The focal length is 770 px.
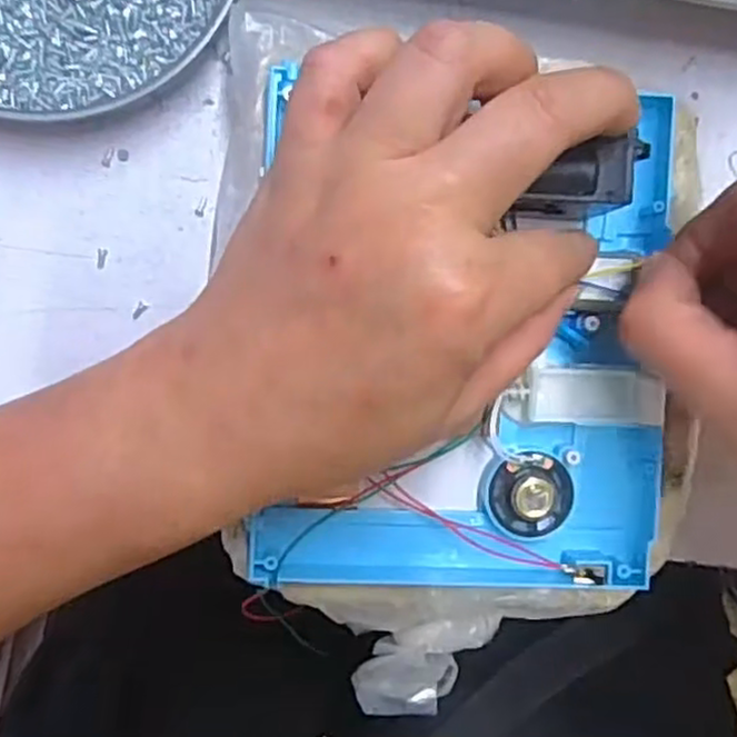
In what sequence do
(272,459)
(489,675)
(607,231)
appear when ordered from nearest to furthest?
(272,459)
(607,231)
(489,675)

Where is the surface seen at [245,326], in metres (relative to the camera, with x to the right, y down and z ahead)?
(-0.031, -0.011, 0.196)

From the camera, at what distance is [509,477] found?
0.26 m

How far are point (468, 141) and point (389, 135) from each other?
0.02 m

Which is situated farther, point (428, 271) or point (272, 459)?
point (272, 459)

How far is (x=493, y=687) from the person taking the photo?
1.138 feet

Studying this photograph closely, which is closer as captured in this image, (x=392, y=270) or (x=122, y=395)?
(x=392, y=270)

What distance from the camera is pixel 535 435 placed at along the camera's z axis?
10.46 inches

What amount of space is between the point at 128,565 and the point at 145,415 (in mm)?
41

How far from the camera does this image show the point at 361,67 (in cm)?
19.5

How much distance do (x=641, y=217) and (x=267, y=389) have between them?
5.72 inches

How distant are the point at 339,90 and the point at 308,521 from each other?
0.444 ft

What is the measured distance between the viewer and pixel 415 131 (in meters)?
0.18

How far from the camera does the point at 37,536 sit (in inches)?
7.65

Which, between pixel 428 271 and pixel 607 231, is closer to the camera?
pixel 428 271

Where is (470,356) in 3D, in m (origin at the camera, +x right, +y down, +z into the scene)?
(0.024, -0.003, 0.185)

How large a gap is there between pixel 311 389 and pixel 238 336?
0.97 inches

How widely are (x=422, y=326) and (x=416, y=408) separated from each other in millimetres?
24

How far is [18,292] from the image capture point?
10.93 inches

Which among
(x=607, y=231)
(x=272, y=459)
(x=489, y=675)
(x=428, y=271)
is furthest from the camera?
(x=489, y=675)

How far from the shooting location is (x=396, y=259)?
0.18m

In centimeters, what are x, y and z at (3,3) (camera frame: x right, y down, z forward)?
(-12.4, -12.4, 26.1)

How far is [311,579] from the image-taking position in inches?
10.08
